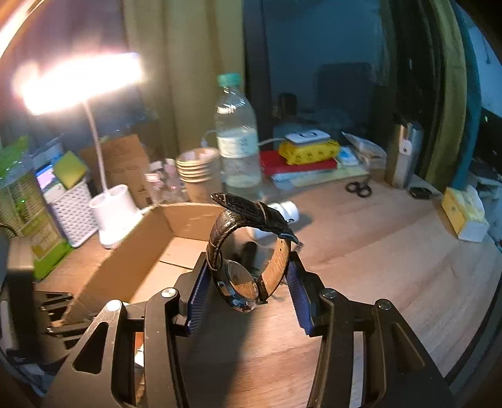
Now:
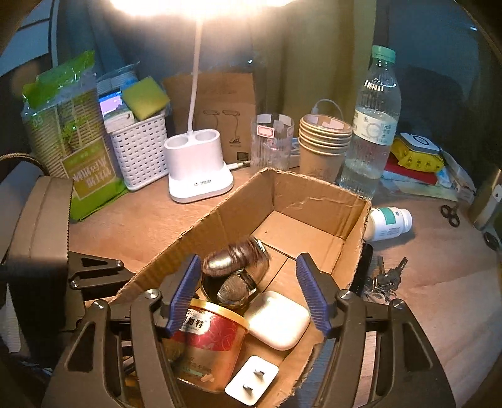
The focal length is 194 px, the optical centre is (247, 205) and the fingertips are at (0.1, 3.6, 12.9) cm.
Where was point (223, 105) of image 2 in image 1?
[125, 163]
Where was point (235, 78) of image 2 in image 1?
[126, 140]
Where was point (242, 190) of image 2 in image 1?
[137, 226]
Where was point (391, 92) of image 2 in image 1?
[240, 110]
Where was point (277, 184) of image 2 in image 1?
[167, 216]
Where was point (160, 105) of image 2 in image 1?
[81, 173]
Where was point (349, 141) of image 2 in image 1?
[218, 163]
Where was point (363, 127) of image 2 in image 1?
[224, 148]
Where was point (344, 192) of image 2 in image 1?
[212, 207]
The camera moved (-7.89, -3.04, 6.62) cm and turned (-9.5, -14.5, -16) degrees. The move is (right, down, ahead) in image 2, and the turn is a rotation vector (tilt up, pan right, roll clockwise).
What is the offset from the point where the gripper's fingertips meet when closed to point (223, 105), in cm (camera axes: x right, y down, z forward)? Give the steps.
Match in image 1: (125, 163)
Lens distortion: too large to triangulate
Estimated depth ≈ 28.3 cm
Right of the camera ≈ -3.9 cm
Down from the camera ≈ -16.1 cm
Offset = (right, down, depth) - fingertips = (-3.9, -16.1, 28.3) - (0.1, 3.6, 12.9) = (-4.0, -19.7, 15.4) cm
Between the fingers? no
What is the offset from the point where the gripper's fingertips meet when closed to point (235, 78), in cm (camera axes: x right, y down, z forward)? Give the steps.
Match in image 1: (126, 140)
Lens distortion: too large to triangulate
Estimated depth ≈ 23.2 cm
Right of the camera ≈ -1.8 cm
Down from the camera ≈ -17.9 cm
Offset = (right, down, depth) - fingertips = (-1.8, -17.9, 23.2) - (0.1, 3.6, 12.9) = (-1.9, -21.5, 10.3) cm
Between the fingers? no
